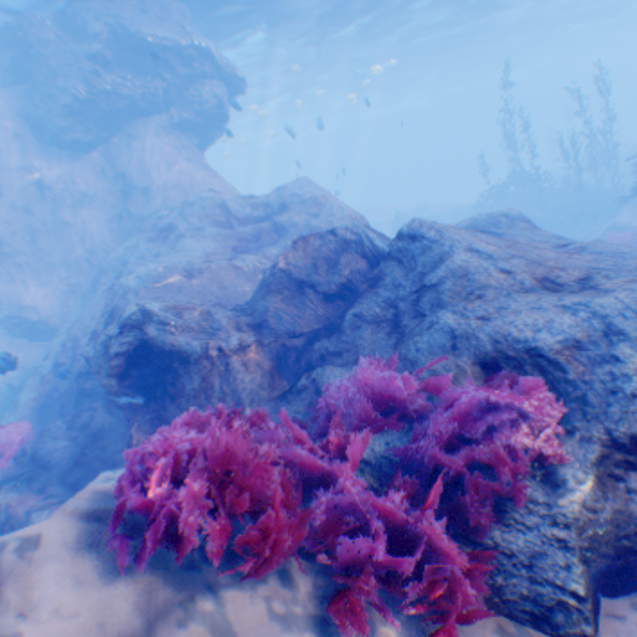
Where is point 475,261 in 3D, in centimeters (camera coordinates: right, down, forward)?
(207, -73, 723)

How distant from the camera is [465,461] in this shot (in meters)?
4.44

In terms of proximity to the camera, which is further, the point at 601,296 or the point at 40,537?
the point at 601,296

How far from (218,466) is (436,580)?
65.0 inches

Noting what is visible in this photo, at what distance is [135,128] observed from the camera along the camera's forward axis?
21.0 meters

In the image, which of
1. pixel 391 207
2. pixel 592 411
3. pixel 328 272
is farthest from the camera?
pixel 391 207

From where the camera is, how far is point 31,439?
35.4ft

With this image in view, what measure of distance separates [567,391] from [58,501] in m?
7.88

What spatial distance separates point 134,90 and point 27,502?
15.2 metres

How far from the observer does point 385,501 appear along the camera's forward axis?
4111mm

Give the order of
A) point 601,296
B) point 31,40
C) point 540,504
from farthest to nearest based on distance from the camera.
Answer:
point 31,40 → point 601,296 → point 540,504

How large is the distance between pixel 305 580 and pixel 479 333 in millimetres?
3045

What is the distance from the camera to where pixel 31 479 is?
10.1 metres

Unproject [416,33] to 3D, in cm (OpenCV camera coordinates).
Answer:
(633, -1784, 3526)

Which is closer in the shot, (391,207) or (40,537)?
(40,537)

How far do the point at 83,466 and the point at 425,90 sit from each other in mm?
62309

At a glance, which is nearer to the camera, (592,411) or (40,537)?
(40,537)

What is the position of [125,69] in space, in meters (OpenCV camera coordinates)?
(-6.37, -8.46, 20.34)

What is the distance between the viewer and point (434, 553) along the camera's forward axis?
3.97 m

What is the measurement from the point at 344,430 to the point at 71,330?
42.2 ft

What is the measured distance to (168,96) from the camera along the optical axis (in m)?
20.9

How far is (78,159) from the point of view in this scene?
2098 centimetres

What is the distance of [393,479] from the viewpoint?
4487mm
